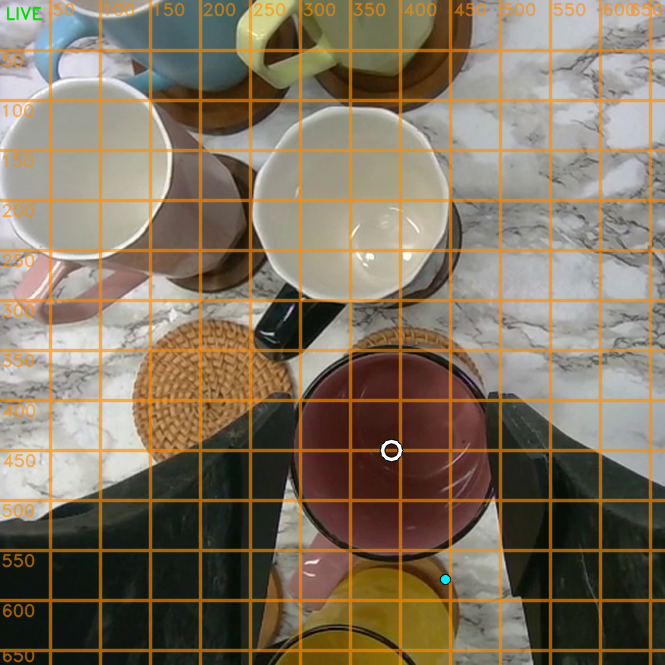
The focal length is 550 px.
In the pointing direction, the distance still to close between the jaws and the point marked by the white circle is 3 inches.
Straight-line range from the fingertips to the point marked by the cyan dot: 9 inches.
